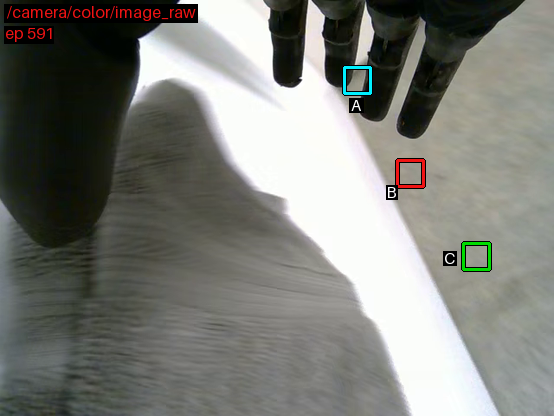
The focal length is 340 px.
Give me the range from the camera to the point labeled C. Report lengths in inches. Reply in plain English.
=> Depth: 24in.
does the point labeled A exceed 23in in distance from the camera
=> Yep
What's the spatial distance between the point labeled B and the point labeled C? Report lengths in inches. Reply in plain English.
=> Around 8in.
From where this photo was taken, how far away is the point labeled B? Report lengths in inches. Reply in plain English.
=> Around 28in.
